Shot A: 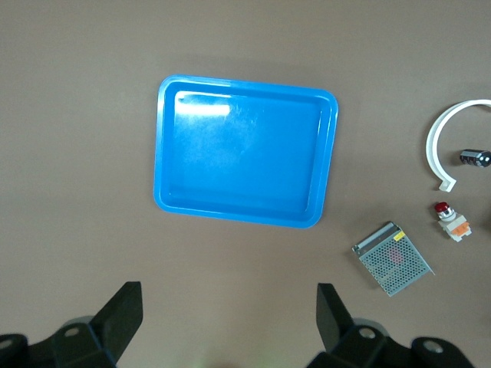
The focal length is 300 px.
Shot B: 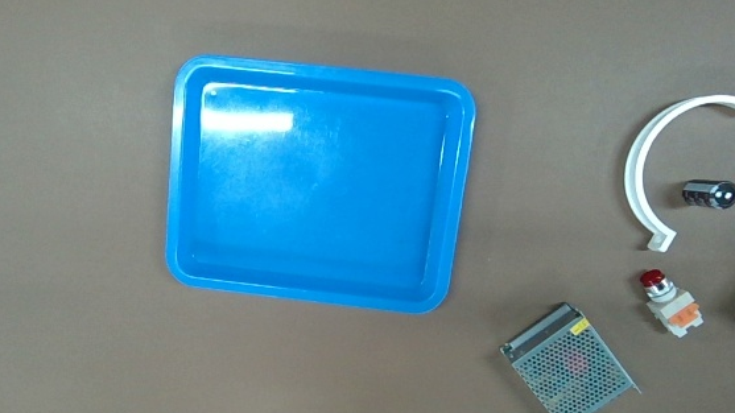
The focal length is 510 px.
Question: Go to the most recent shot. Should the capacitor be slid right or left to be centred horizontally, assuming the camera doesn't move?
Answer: left

